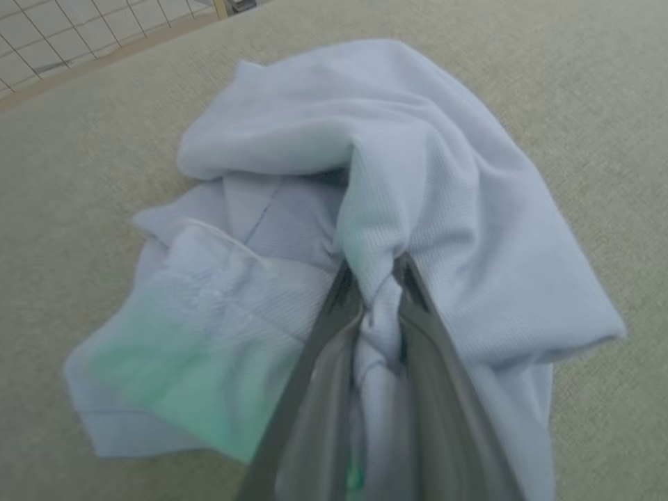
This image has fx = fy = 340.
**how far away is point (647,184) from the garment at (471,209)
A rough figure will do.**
about 0.17 m

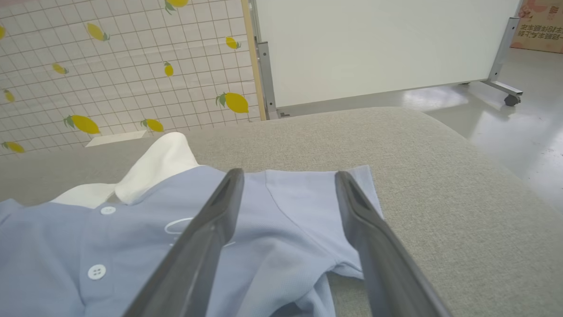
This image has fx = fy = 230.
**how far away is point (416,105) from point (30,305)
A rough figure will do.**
about 1.46 m

